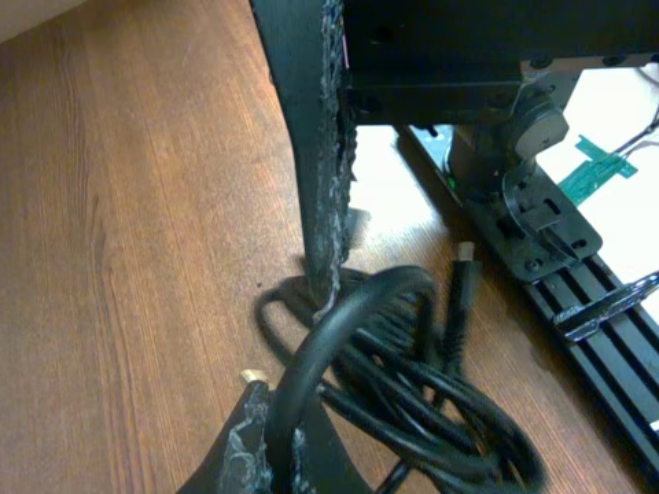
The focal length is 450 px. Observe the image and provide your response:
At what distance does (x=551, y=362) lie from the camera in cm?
33.9

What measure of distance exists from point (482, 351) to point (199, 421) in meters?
0.230

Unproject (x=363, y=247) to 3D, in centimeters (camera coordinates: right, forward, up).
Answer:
(2.8, 40.0, -0.1)

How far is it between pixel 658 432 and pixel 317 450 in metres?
0.319

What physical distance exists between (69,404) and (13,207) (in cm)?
25.6

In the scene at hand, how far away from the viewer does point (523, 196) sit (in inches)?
14.21

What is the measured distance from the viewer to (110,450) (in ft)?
1.157

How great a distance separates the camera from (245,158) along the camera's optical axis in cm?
46.1

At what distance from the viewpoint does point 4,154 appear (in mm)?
525

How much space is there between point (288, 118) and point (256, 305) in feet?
1.018

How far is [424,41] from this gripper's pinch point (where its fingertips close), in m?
0.108

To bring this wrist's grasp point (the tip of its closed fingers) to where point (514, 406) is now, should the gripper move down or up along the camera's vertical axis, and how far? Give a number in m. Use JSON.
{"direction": "down", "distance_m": 0.081}

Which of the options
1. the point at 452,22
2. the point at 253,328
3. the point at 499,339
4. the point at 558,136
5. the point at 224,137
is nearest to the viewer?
the point at 452,22

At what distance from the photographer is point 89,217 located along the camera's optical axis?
1.510 feet

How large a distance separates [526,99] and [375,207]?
0.175m

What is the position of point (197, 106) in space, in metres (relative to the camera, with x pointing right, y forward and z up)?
(-0.154, 0.504, 0.163)

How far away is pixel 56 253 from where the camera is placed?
0.447 m

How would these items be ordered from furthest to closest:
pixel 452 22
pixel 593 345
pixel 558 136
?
1. pixel 593 345
2. pixel 558 136
3. pixel 452 22

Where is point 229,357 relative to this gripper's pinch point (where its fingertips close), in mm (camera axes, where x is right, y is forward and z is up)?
(-75, 278, -60)

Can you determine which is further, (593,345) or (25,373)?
(25,373)

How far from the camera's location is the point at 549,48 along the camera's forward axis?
0.133 meters

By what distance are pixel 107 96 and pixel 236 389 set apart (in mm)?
407

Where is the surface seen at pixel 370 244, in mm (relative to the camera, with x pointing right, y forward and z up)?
(34, 399, 2)

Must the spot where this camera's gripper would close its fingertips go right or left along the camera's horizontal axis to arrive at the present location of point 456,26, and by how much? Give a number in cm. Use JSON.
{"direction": "right", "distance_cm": 4.6}

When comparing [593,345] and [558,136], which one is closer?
[558,136]

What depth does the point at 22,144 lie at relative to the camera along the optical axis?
1.728 ft
